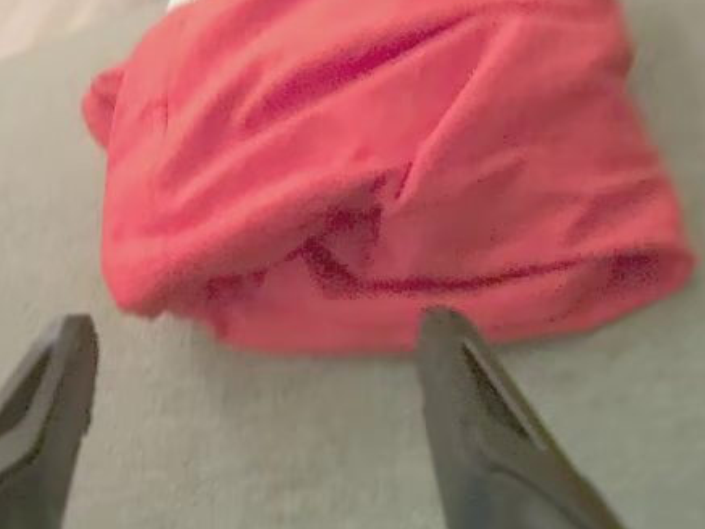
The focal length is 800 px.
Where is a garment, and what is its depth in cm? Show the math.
Position in the image: (363, 118)
Edges: (103, 215), (631, 59)
Span in pixels = sqrt((631 - 103)^2 + (215 - 59)^2) = 551 px
True span: about 14.4 cm
Distance from the camera = focal length * true span / span in pixels = 800 * 14.4 / 551 = 20.9 cm
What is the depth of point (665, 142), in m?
0.22
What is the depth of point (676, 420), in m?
0.17
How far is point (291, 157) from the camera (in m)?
0.20
